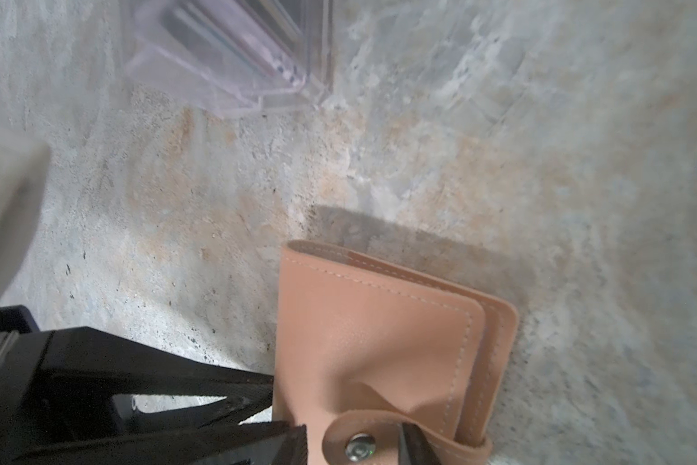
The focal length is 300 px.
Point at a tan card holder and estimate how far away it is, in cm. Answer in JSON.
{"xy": [394, 345], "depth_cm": 8.8}
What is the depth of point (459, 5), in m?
0.08
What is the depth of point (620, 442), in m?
0.08
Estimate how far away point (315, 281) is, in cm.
9.8
